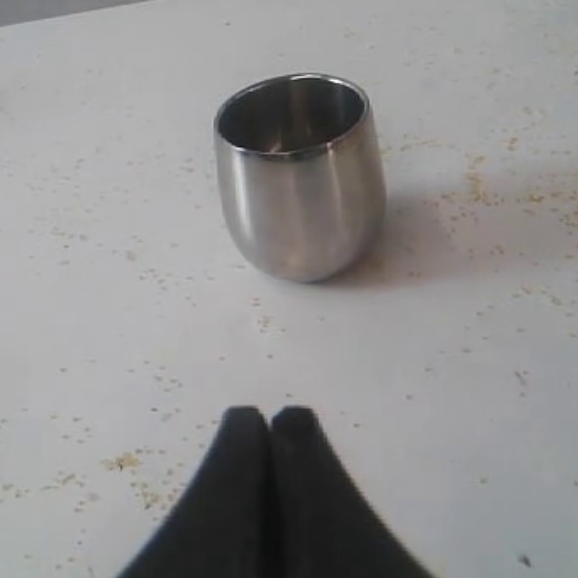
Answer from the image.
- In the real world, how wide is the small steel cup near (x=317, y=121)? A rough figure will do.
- It's about 68 millimeters across.
